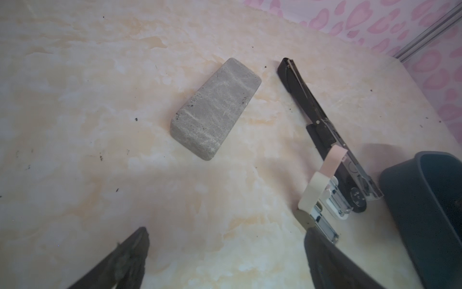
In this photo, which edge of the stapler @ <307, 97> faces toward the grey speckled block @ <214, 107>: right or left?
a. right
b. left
b
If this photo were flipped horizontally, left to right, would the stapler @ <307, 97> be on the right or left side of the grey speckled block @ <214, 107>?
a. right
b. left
b
